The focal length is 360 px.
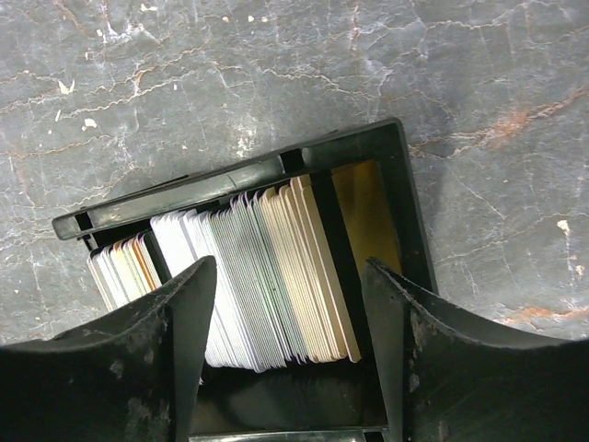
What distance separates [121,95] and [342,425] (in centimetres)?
20.7

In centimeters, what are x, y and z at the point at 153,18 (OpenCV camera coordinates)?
(-7.5, -10.9, 19.2)

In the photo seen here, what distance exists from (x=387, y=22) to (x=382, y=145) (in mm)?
79

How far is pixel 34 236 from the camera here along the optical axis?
0.256m

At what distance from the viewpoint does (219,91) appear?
0.195m

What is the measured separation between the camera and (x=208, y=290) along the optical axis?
135 mm

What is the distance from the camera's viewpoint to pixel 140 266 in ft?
0.576

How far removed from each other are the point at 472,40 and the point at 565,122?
0.056 metres

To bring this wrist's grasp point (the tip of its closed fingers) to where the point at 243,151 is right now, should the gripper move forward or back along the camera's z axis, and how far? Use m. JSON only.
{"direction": "forward", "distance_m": 0.052}

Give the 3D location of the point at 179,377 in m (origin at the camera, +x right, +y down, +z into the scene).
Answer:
(-0.032, 0.043, 0.101)

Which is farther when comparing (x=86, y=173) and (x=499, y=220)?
(x=86, y=173)

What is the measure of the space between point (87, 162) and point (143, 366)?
0.633 feet

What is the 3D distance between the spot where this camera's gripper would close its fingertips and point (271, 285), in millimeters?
20

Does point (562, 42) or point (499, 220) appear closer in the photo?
point (562, 42)

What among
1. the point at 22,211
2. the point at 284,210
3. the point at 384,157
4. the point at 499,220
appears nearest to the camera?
the point at 384,157

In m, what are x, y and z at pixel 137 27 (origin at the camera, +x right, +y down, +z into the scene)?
(-0.085, -0.107, 0.195)

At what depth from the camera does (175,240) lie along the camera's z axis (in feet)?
0.553

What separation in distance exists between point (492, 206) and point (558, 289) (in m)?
0.056

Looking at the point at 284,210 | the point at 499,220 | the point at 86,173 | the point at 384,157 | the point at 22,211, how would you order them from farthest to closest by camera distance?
the point at 22,211 → the point at 86,173 → the point at 499,220 → the point at 284,210 → the point at 384,157

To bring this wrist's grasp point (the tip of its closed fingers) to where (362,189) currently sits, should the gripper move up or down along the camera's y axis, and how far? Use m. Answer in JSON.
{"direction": "up", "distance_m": 0.031}

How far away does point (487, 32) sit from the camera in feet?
0.522

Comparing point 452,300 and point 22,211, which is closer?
point 452,300

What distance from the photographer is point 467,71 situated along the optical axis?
0.542 feet

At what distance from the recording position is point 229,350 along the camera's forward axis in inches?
7.06

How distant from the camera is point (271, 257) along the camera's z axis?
0.159 m

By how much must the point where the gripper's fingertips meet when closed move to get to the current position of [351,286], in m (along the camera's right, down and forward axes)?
(0.028, 0.011, 0.008)

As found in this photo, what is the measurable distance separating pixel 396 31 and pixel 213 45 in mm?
93
